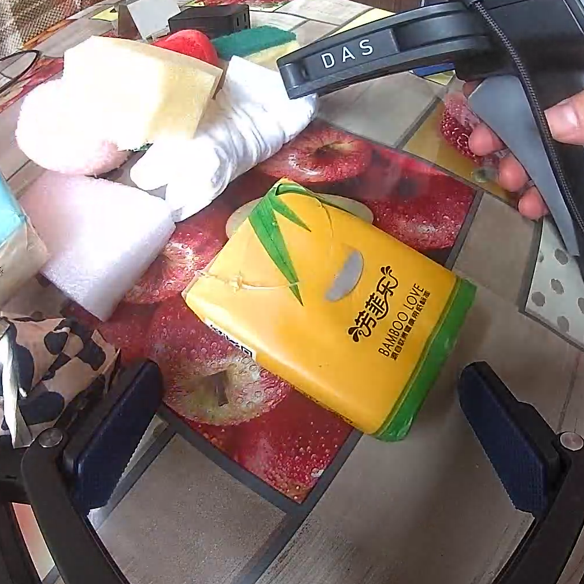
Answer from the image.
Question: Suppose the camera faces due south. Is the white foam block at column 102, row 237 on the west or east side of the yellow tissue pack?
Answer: east

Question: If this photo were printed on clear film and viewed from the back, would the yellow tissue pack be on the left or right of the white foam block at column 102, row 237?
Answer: left

